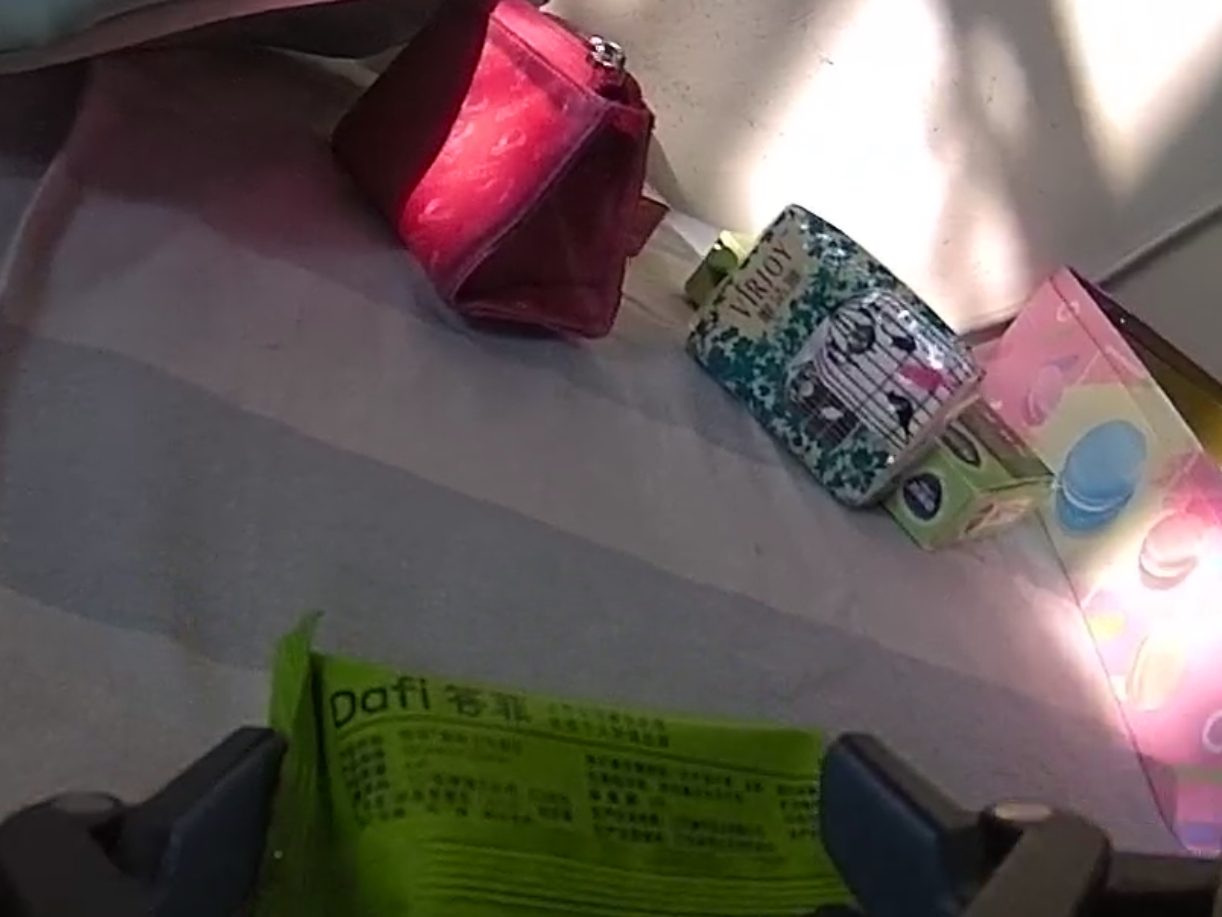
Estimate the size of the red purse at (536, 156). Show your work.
Real size ≈ 7.4 cm
Edge pixels: (427, 280), (623, 59)
Apparent size = √((623 - 427)² + (280 - 59)²) = 295 px
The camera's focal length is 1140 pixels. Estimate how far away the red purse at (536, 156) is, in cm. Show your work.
Depth = focal length · real size / apparent size = 1140 · 7.4 / 295 = 28.6 cm
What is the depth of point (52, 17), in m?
0.193
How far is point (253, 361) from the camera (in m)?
0.230
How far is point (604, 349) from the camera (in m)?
0.317
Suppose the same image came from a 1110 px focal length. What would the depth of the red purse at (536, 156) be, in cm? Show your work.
Depth = focal length · real size / apparent size = 1110 · 7.4 / 295 = 27.8 cm
